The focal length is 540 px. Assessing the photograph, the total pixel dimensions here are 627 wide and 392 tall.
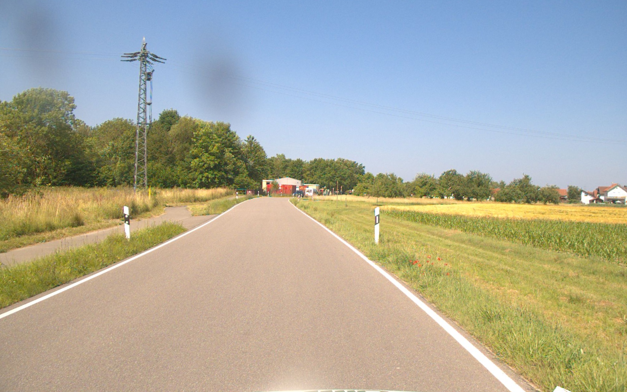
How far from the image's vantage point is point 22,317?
21.9 ft

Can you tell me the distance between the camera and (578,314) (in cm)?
1005

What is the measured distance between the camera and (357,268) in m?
11.0

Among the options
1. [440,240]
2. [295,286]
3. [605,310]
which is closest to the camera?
[295,286]

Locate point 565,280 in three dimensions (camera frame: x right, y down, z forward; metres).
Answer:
(6.85, 2.20, 14.52)

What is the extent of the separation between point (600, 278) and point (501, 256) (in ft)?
16.5

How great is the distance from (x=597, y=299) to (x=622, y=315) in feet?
6.43

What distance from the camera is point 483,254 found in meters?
20.6

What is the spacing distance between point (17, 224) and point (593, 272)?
1843 cm

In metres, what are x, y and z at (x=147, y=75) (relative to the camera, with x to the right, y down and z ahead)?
(-14.75, -10.19, 47.54)

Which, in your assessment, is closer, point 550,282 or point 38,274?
point 38,274

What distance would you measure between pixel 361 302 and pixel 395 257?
4.23m

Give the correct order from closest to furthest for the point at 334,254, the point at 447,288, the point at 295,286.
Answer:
the point at 447,288, the point at 295,286, the point at 334,254

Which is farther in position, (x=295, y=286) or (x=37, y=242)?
(x=37, y=242)

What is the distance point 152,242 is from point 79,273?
17.7 ft

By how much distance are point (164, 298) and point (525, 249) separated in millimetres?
18201

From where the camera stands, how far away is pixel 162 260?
12.1 m

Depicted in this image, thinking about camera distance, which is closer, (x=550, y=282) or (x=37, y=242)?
(x=550, y=282)

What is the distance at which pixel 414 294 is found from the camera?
814 cm

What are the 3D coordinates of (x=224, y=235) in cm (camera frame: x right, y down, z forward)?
(-310, 131, 1882)

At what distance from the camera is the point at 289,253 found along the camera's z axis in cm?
1362

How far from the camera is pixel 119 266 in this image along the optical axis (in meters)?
11.1

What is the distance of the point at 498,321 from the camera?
5873 mm
